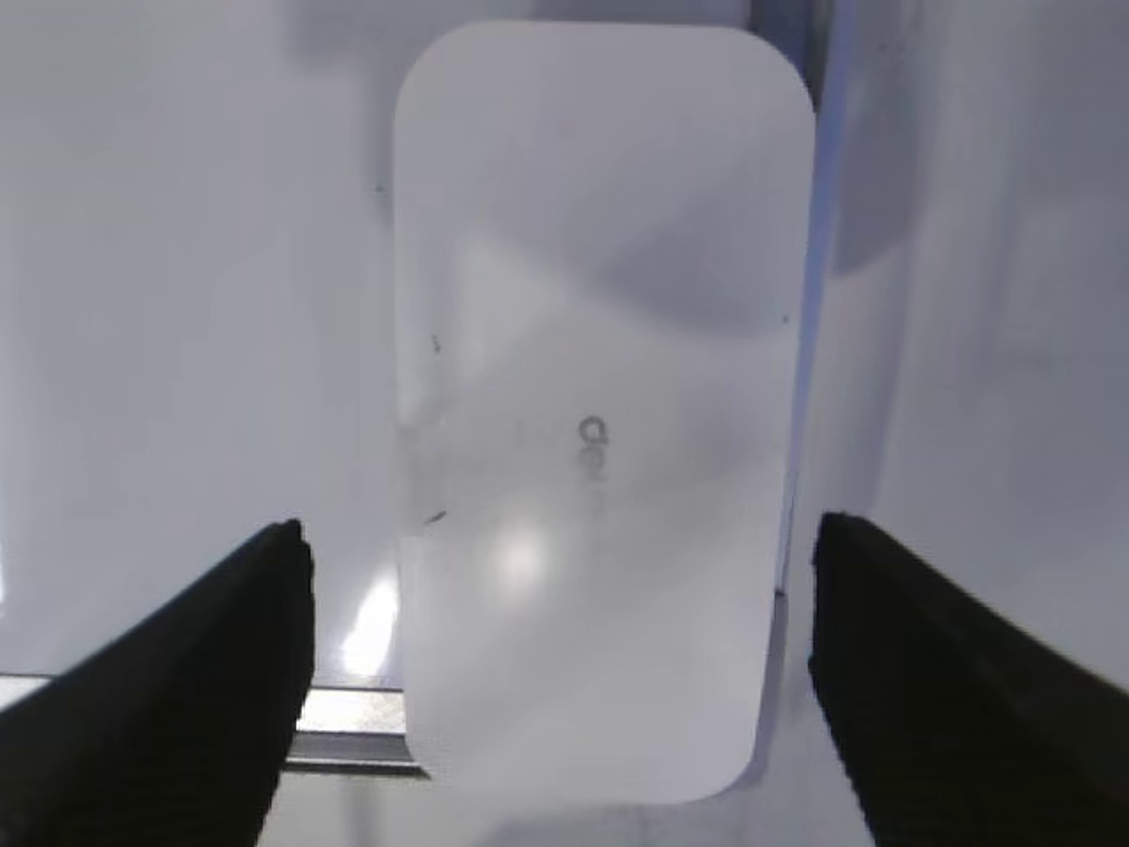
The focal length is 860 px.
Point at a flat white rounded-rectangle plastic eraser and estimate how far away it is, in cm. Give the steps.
Location: (600, 406)
Opposite edges: (399, 420), (789, 420)
Apparent size = 789 - 399 = 390 px
Real size: about 5.9 cm
Depth = focal length * real size / apparent size = 860 * 5.9 / 390 = 13.0 cm
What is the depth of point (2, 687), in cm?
18.0
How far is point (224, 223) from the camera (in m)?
0.154
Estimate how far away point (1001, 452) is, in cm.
18.0
